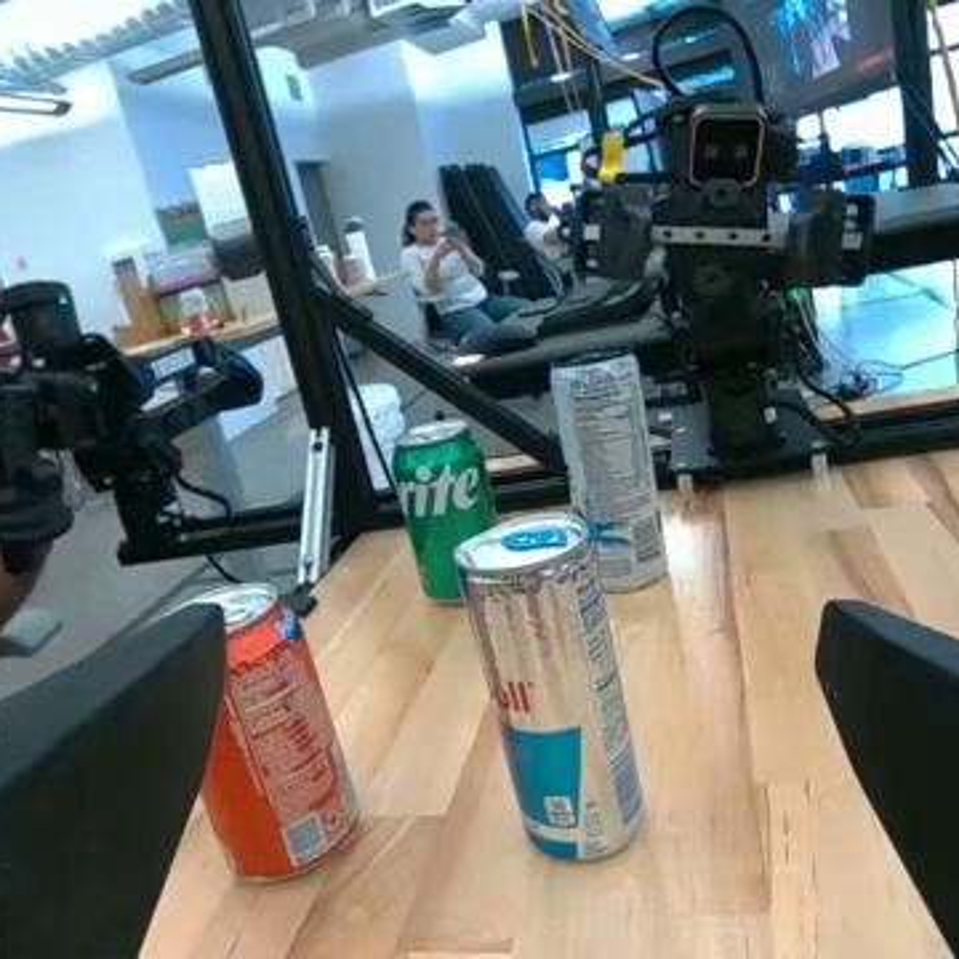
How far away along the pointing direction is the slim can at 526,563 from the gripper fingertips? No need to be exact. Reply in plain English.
The approach-axis offset between the TCP and the slim can at 526,563 is 19 cm.
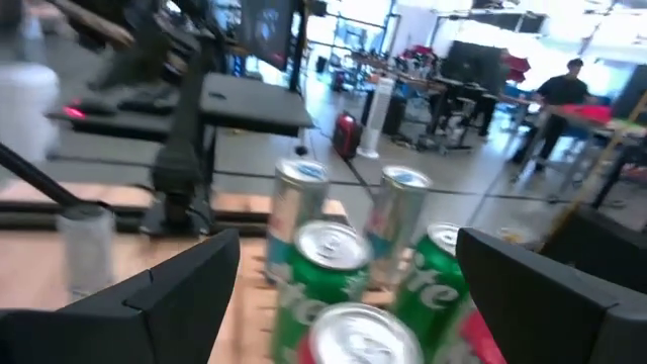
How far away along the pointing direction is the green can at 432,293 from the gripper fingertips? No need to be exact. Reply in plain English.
The approach-axis offset between the TCP and the green can at 432,293 is 13 cm.
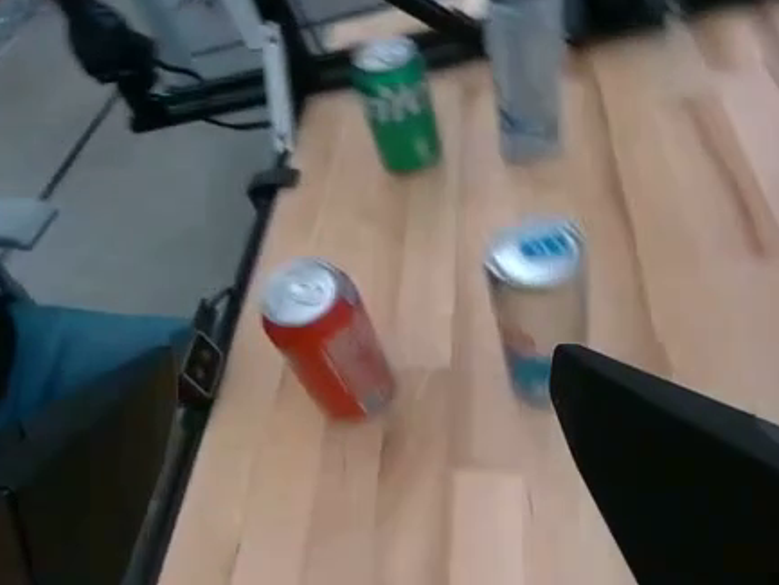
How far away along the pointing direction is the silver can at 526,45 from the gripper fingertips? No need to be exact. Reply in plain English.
The approach-axis offset between the TCP and the silver can at 526,45 is 40 cm.
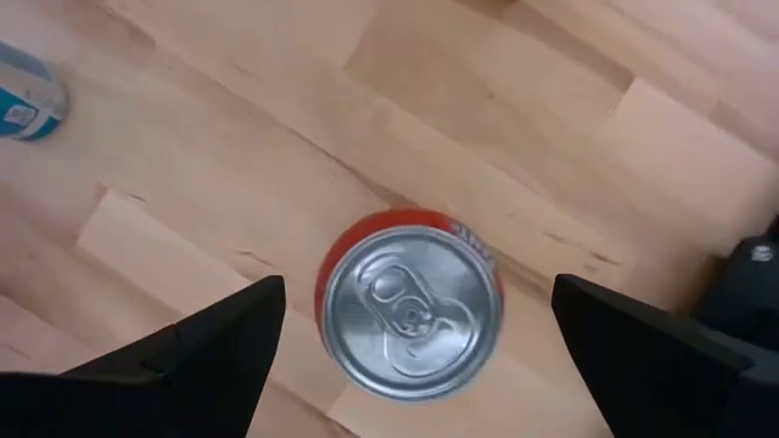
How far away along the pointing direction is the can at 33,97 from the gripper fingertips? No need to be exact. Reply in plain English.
The approach-axis offset between the TCP and the can at 33,97 is 13 cm.
